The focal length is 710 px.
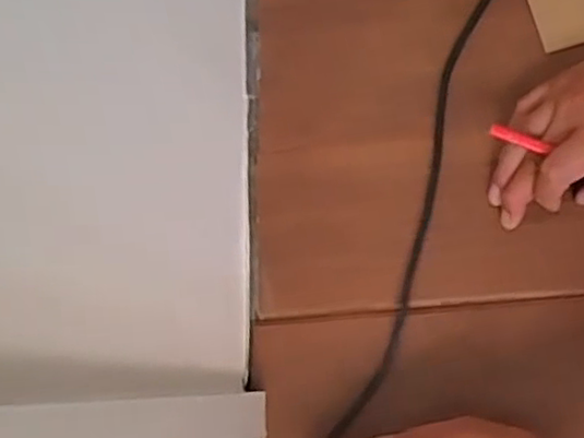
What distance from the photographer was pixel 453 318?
1.656ft

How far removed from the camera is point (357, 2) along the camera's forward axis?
579mm

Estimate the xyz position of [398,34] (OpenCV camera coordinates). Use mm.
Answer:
(85, -148, 563)

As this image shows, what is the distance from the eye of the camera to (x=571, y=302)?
0.489 meters

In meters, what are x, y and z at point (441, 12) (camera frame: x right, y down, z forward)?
(0.118, -0.164, 0.550)

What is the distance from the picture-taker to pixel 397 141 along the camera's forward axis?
21.30 inches

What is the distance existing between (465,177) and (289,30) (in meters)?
0.187

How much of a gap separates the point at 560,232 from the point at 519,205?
0.041m

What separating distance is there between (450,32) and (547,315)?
23.1 cm

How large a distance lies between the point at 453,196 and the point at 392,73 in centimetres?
11.2

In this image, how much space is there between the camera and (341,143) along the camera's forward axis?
0.556 m

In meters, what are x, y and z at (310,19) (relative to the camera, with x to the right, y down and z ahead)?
(0.015, -0.162, 0.581)

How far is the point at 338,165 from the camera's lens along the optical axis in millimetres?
553

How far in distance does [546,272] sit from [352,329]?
5.78 inches

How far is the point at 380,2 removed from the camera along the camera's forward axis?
1.893 feet

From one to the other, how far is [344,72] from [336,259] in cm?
14.8

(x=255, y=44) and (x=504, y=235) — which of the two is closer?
(x=504, y=235)

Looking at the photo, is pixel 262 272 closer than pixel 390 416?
No

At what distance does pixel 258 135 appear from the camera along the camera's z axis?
1.867 feet

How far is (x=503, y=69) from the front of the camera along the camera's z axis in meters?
0.532

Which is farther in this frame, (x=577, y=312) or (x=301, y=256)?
(x=301, y=256)
